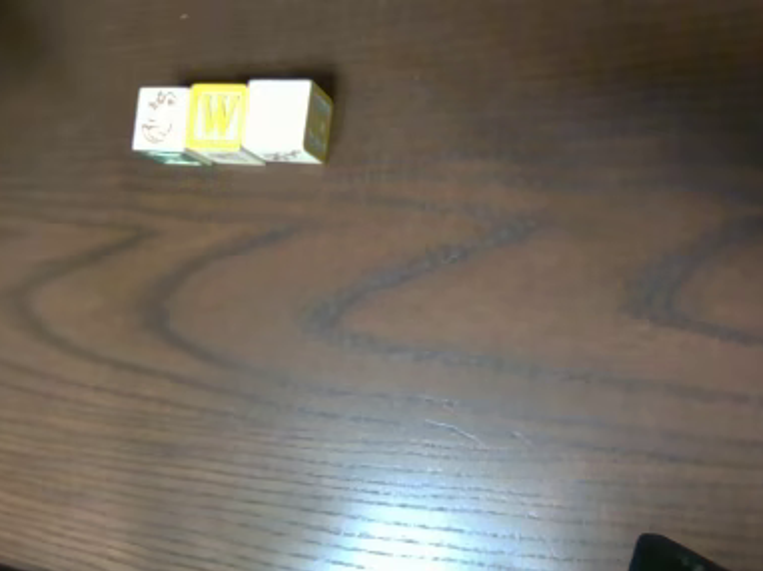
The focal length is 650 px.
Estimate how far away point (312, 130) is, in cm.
28.3
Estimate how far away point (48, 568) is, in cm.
37.7
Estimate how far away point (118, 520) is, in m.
0.356
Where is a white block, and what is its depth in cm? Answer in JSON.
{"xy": [290, 106], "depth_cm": 27.7}
